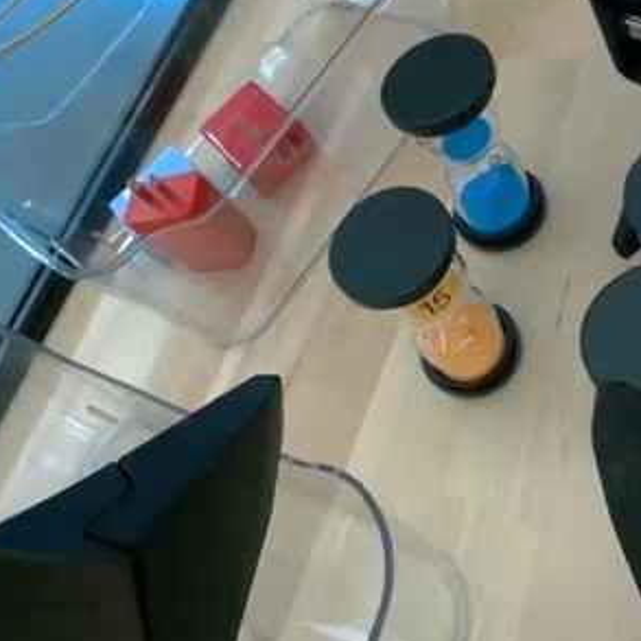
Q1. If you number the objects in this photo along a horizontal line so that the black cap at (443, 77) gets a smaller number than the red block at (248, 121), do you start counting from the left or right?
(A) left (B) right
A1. (B)

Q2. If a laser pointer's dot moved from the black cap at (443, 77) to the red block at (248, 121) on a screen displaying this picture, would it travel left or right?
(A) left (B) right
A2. (A)

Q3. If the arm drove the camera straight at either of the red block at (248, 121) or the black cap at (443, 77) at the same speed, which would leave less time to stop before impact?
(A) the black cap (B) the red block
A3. (A)

